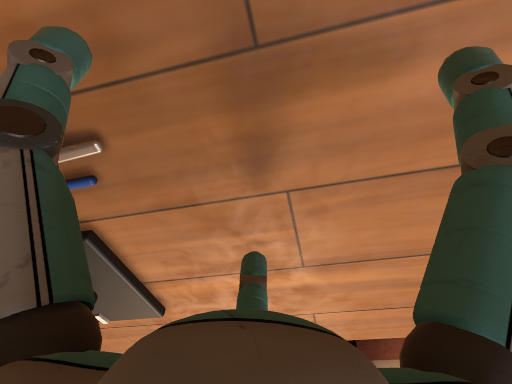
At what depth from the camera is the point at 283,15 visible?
0.518 ft

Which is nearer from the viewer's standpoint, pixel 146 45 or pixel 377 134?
pixel 146 45

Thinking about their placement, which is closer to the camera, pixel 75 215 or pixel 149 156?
pixel 75 215

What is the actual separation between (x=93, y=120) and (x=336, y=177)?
19.7 cm

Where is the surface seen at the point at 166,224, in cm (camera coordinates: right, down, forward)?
(-9.2, 3.3, 28.1)

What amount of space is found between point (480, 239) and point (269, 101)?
0.506ft

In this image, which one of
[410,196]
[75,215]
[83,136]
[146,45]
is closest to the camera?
[75,215]

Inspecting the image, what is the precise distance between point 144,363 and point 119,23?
0.632 ft

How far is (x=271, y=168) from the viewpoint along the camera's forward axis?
23.0cm

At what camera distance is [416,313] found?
0.065 meters

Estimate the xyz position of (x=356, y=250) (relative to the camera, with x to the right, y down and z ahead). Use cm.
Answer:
(10.9, 6.3, 29.8)

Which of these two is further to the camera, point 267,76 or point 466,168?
point 267,76

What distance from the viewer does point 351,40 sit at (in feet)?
0.542

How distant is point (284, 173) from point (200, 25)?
0.123 meters

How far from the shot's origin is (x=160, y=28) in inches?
6.49

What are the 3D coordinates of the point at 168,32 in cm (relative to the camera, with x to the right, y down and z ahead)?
(-5.3, -9.6, 16.6)

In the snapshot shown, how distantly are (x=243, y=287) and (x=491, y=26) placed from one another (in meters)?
0.221

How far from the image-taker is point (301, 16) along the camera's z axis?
15.8 centimetres

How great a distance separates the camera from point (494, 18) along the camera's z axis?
155mm

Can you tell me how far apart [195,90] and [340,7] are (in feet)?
0.332

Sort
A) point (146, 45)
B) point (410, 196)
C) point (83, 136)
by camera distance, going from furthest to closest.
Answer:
point (410, 196) → point (83, 136) → point (146, 45)

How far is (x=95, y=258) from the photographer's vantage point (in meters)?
0.300

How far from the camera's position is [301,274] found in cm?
33.2
